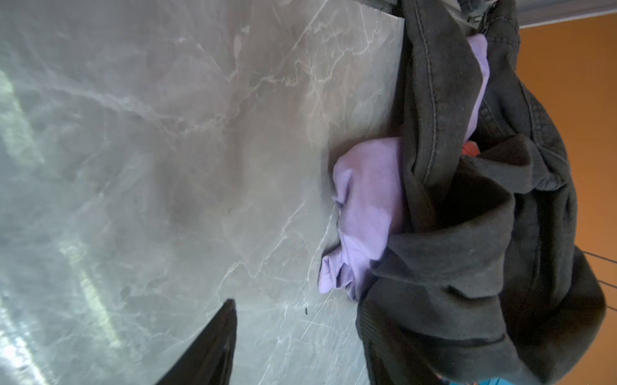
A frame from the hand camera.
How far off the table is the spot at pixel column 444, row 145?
It's 2.2 inches up.
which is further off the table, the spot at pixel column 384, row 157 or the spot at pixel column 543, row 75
The spot at pixel column 543, row 75 is higher.
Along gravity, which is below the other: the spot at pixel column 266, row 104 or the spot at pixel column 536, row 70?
It's the spot at pixel column 266, row 104.
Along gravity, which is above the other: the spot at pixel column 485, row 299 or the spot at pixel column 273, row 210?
It's the spot at pixel column 485, row 299.
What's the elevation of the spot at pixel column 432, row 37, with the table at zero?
Its height is 0.6 inches.
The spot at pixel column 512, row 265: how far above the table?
Its height is 4.3 inches.
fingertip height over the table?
The drop is 2.6 inches.
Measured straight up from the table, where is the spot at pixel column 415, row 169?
It's 1.9 inches up.
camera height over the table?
The camera is at 4.8 inches.
